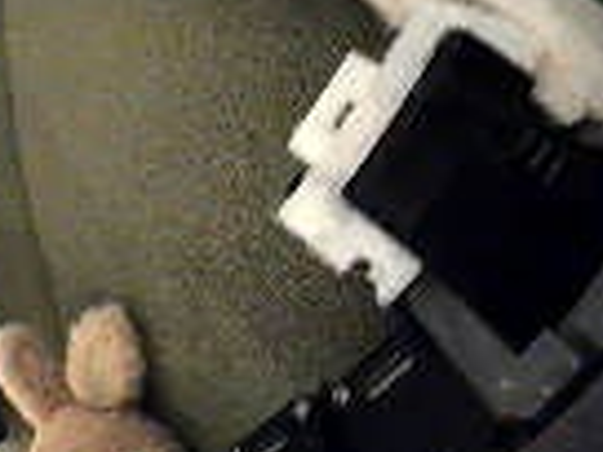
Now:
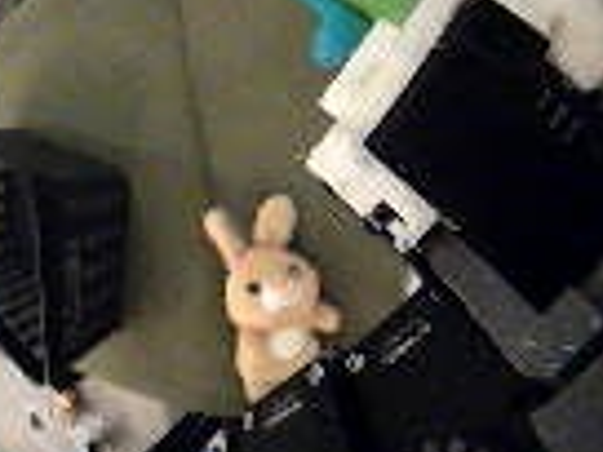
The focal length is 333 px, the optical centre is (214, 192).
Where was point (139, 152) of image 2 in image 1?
out of view
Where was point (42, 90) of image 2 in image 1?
out of view
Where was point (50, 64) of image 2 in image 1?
out of view
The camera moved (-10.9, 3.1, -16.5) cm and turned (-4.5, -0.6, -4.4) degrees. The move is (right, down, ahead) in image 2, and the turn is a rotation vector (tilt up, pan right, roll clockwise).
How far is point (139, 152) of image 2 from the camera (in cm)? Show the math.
Match in image 1: out of view, so can't triangulate
Estimated depth ≈ 41.2 cm
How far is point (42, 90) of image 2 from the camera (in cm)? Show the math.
Match in image 1: out of view, so can't triangulate
Estimated depth ≈ 51.0 cm
